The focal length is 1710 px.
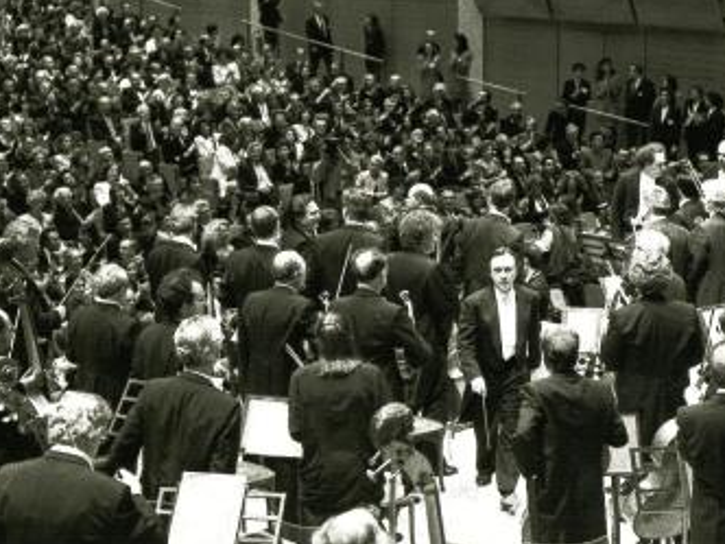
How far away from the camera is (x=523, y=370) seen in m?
10.7

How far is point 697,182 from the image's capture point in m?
14.3

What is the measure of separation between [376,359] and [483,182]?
786 centimetres

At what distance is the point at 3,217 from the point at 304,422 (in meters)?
7.69

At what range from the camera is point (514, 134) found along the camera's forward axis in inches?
904

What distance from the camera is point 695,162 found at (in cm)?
2274

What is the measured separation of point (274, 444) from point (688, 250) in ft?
14.3

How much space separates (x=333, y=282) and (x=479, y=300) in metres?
1.76

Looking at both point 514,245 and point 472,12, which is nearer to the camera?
point 514,245

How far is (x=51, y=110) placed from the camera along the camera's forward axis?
23.6m

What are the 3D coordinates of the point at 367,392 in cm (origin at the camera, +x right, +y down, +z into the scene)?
(3, 60, 859)

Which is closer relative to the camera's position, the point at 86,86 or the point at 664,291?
the point at 664,291

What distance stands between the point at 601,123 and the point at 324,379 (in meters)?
18.6

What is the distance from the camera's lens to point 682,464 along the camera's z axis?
815 cm

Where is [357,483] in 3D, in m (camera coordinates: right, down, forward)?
(-0.03, 1.07, 8.70)

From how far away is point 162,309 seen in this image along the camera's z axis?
9721 millimetres

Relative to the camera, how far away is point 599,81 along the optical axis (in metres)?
26.7

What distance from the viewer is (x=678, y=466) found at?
28.8ft

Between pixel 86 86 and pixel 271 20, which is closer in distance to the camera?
pixel 86 86

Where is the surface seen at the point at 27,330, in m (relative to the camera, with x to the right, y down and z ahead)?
(-2.28, 0.40, 11.87)

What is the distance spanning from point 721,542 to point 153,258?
5693mm

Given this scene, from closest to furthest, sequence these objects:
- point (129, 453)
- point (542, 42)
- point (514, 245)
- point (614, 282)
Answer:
1. point (129, 453)
2. point (514, 245)
3. point (614, 282)
4. point (542, 42)

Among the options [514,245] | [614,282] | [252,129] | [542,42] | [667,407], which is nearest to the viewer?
[667,407]
